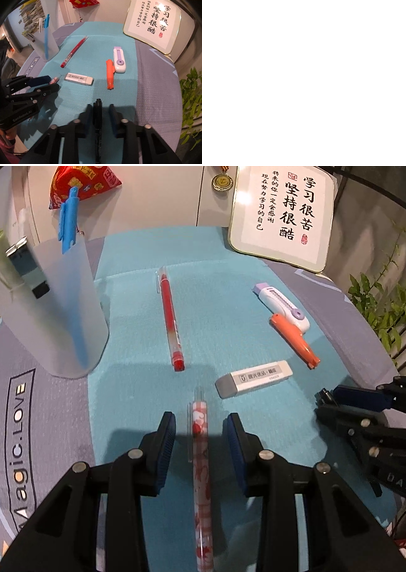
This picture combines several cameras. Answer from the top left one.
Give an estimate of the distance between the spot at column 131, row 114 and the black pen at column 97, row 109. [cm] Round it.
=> The distance is about 6 cm.
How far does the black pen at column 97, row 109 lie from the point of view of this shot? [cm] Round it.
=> About 11 cm.
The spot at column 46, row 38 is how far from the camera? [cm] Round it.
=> I'd say 14 cm.
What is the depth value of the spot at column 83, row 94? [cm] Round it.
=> That's 14 cm.
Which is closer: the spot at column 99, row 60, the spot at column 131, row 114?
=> Looks like the spot at column 131, row 114.
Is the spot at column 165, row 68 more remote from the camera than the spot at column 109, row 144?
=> yes
